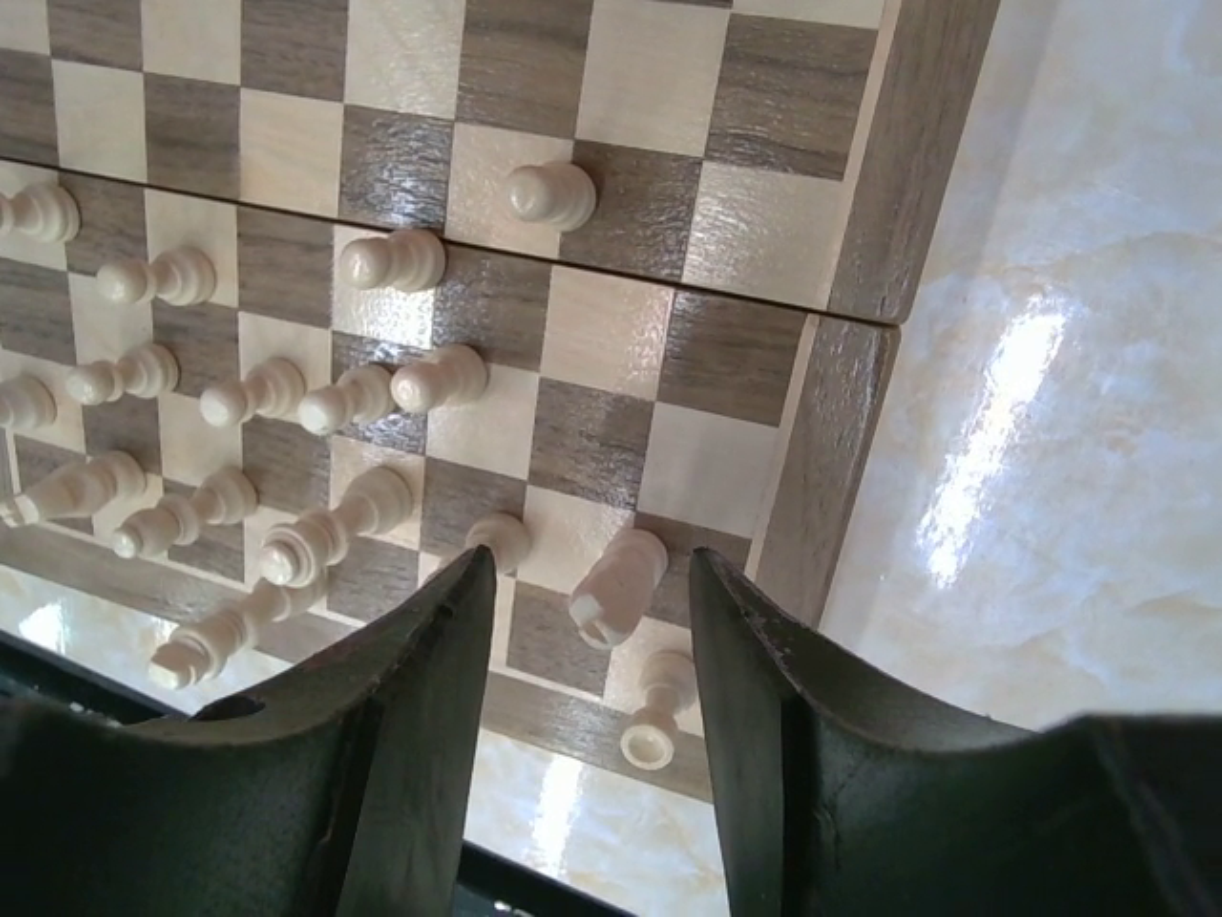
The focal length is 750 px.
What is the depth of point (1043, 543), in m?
0.196
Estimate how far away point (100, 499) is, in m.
0.225
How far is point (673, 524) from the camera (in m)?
0.194
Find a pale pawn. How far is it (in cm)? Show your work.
Pixel: (226, 497)
Endpoints: (116, 550), (250, 485)
Size in pixels = √((250 - 116)² + (550 - 485)²) = 149 px
Physical size ≈ 4.1 cm
Distance from the camera = focal length × physical size / size in pixels = 750 × 4.1 / 149 = 20.6 cm
